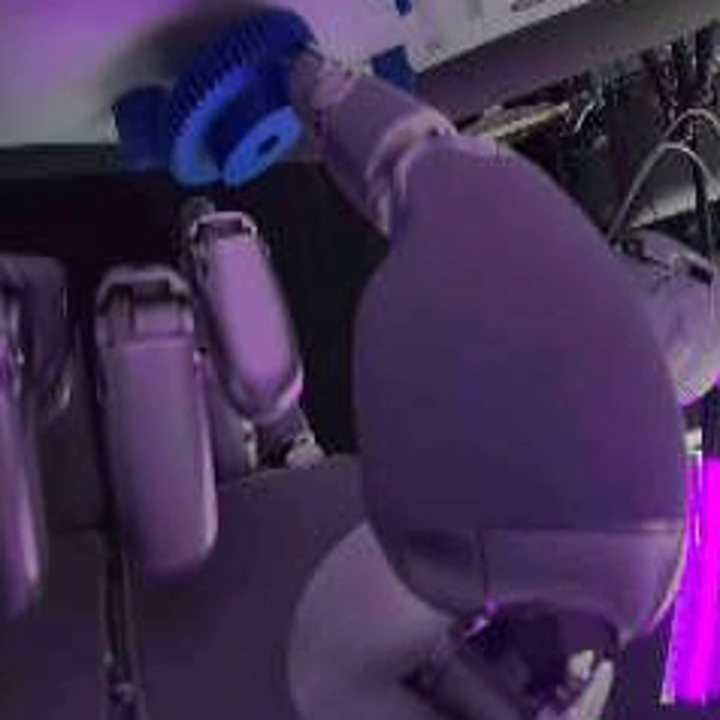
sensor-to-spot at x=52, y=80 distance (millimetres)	84
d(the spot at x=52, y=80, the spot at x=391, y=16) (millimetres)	125
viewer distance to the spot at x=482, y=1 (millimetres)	126
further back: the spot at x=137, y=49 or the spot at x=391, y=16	spot at x=391, y=16
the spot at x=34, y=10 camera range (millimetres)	55
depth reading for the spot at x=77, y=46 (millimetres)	76
